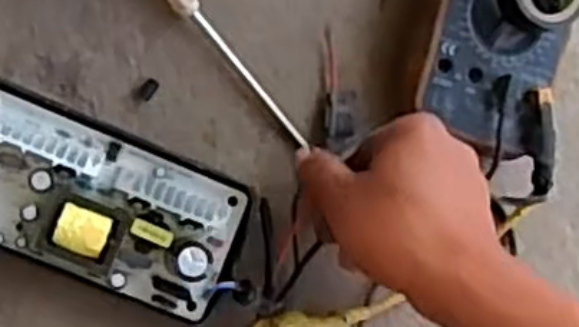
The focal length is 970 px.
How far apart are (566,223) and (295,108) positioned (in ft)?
0.62

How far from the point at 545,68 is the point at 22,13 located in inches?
11.95

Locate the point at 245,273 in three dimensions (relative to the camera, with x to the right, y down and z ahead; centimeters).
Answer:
(-2.5, 6.2, 55.2)

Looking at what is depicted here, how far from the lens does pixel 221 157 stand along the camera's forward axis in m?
0.57

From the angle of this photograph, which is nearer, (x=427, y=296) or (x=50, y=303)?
(x=427, y=296)

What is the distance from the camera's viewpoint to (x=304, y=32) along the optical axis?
583 mm

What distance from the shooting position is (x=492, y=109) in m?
0.57

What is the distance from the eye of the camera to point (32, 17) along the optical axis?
0.54m

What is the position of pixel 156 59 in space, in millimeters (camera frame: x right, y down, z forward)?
(-77, -60, 560)

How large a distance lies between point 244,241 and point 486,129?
0.15 meters

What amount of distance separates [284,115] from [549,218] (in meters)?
0.18

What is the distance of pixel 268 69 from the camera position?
578mm

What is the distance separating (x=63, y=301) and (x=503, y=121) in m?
0.28

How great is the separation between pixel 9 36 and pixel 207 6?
11.6cm

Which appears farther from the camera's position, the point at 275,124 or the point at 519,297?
the point at 275,124

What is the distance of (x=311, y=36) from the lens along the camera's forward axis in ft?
1.91

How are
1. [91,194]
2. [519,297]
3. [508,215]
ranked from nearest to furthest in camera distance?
[519,297], [91,194], [508,215]

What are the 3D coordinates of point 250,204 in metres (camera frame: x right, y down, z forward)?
(-0.023, 0.023, 0.557)

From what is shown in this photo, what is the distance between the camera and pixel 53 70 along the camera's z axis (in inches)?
21.53

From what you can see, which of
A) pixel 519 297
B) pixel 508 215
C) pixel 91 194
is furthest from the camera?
pixel 508 215

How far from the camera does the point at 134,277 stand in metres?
0.54

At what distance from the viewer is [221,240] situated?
553mm
